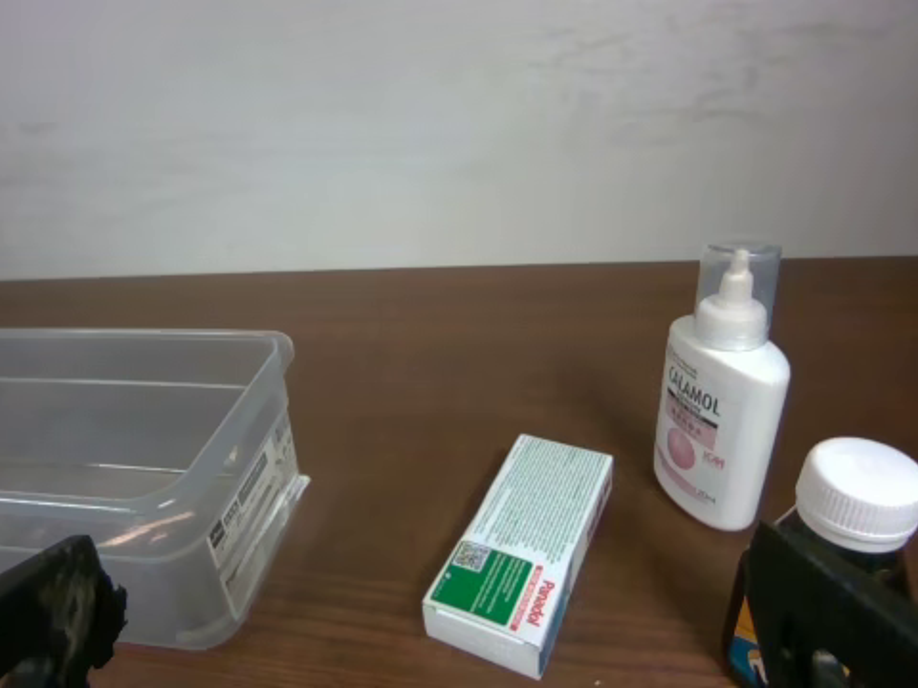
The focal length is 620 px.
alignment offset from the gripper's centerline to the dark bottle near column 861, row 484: Right 133 mm, down 40 mm
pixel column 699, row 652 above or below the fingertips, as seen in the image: Below
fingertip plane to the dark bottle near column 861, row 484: 74 mm
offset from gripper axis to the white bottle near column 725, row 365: Right 139 mm, down 49 mm
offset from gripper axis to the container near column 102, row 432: Left 190 mm, down 144 mm
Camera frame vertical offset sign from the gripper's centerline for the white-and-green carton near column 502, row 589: Down
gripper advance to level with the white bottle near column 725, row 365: 167 mm
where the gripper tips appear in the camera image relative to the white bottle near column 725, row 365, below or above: Below
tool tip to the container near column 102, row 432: 351 mm
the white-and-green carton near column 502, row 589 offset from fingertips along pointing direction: 123 mm
